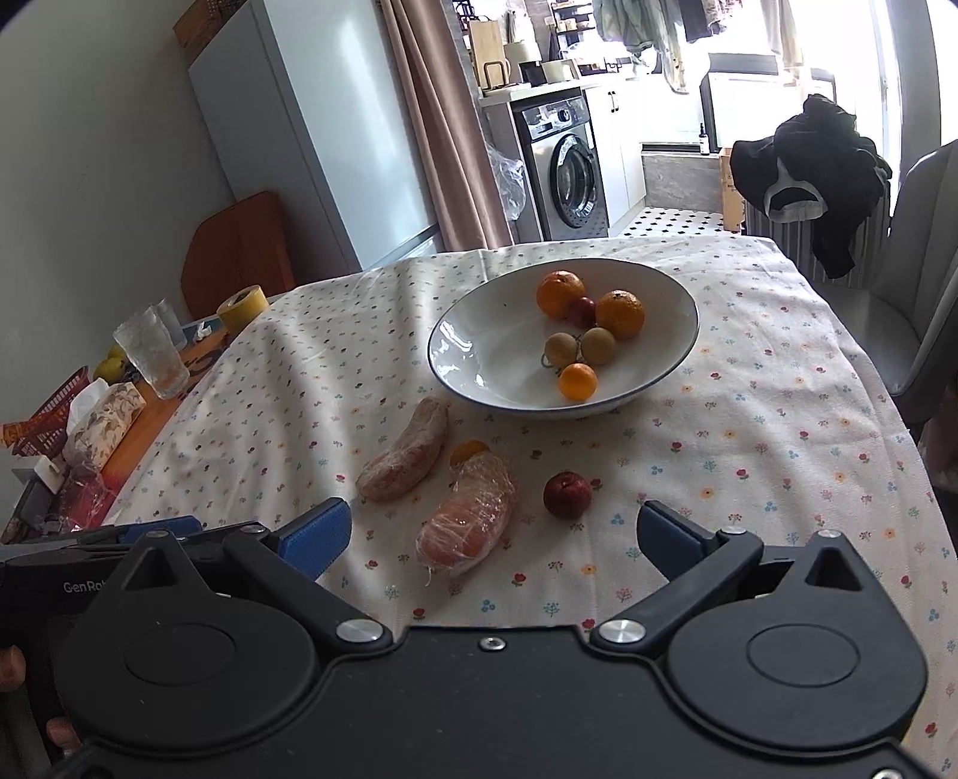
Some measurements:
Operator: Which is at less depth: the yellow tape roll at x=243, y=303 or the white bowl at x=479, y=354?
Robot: white bowl
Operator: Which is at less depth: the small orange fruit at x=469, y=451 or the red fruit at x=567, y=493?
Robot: red fruit
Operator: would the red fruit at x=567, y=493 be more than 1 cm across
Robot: Yes.
